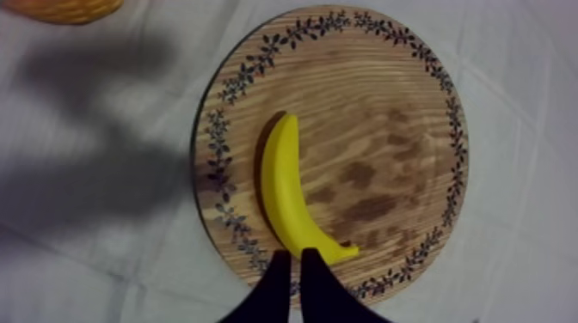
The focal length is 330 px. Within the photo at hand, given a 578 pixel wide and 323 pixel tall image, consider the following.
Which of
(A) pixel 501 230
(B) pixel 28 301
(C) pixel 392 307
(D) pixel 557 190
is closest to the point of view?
(B) pixel 28 301

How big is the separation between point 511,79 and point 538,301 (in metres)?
0.471

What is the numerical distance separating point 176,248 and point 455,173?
33.4 centimetres

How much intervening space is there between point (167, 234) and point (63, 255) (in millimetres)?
110

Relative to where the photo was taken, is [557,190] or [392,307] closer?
[392,307]

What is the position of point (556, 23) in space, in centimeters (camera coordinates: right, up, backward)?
(58.2, 30.8, -50.1)

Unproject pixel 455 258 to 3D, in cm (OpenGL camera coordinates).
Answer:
(23.2, -13.0, -40.9)

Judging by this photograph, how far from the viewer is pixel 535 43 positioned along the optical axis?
1.545 feet

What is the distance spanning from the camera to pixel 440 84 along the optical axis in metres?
0.374

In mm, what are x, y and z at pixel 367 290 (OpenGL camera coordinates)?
(89, -142, -349)

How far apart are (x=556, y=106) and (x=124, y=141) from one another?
72.2 cm

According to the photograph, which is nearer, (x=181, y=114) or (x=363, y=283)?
(x=181, y=114)

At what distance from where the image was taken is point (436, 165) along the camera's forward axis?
14.80 inches

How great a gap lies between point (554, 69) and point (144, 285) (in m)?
0.775

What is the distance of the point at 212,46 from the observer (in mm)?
300

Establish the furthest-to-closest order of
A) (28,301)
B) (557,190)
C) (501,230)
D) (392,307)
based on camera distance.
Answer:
(557,190), (501,230), (392,307), (28,301)

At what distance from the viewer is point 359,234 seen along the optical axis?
34.7cm

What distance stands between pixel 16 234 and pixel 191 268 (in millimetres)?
184

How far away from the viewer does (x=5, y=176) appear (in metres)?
0.233

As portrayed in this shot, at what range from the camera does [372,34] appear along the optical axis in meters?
0.340

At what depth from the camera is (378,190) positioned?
353 millimetres

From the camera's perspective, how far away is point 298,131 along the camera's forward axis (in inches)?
11.99

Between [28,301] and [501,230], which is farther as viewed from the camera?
[501,230]
